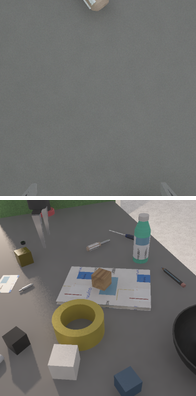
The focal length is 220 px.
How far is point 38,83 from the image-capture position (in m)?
0.199

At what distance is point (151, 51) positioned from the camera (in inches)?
7.60

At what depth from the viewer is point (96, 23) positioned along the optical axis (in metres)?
0.188

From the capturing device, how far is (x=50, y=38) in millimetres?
190

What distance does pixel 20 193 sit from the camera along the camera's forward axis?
0.732 feet

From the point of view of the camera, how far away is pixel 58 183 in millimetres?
221

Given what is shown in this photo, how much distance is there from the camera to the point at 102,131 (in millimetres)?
209
